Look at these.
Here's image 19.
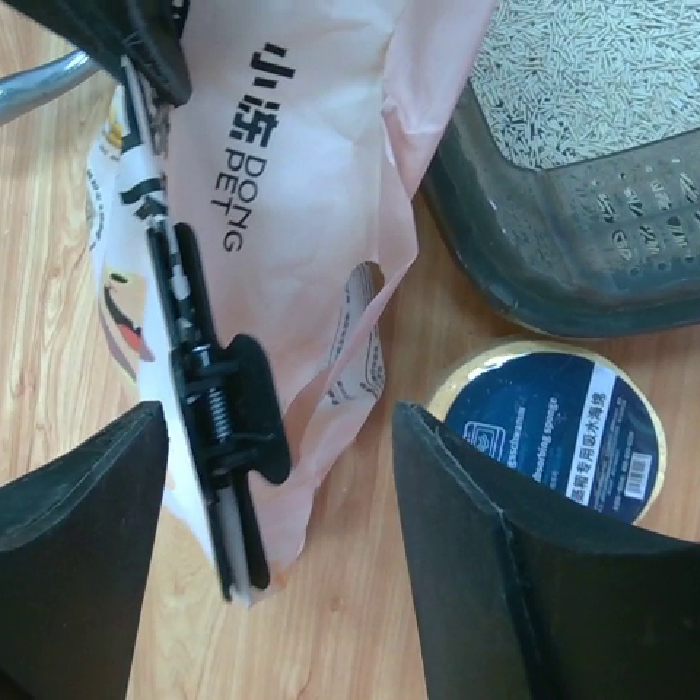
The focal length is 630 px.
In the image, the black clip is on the left.
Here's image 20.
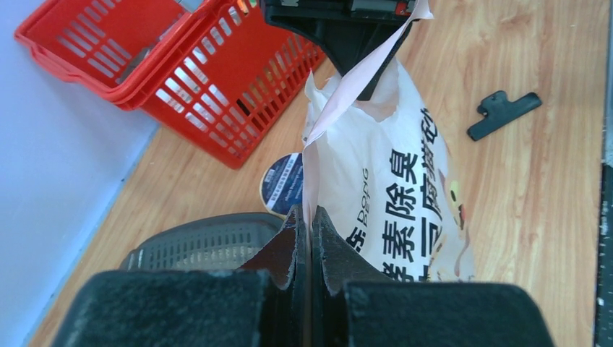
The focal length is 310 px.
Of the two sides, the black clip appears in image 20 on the right.
